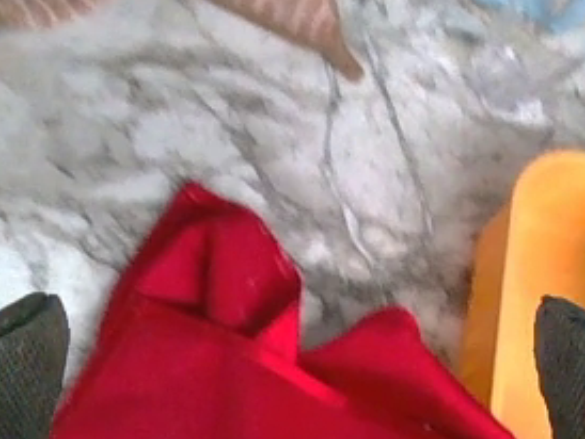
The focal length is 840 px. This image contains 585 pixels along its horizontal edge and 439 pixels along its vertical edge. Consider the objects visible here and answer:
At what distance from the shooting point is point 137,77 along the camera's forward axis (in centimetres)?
46.9

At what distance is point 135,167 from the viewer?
445mm

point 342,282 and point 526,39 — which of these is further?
point 526,39

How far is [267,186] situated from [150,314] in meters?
0.11

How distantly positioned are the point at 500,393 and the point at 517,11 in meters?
0.23

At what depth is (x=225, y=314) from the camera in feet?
1.32

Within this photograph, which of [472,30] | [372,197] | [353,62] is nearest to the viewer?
[372,197]

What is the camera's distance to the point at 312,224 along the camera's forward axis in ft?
1.52

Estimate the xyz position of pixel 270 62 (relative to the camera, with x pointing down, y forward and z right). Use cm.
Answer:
(-9.4, 50.0, -1.3)

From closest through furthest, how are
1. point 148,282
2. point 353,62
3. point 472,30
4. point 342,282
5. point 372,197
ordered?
1. point 148,282
2. point 342,282
3. point 372,197
4. point 353,62
5. point 472,30

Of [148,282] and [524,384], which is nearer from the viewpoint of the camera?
[148,282]

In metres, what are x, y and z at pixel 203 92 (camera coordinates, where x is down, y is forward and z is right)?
(-0.073, 0.478, -0.050)

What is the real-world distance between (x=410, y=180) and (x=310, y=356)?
14.3 centimetres

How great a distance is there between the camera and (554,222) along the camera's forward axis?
49.9 cm

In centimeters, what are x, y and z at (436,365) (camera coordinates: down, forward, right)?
(6.7, 38.6, 6.7)

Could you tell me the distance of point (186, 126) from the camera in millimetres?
465

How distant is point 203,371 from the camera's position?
38.6cm

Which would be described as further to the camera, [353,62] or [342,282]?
[353,62]

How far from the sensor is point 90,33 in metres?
0.47

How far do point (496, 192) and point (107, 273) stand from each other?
241 millimetres

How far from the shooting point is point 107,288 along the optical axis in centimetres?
41.3

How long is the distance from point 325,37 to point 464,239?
14.9 centimetres

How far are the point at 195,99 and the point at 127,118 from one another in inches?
1.63
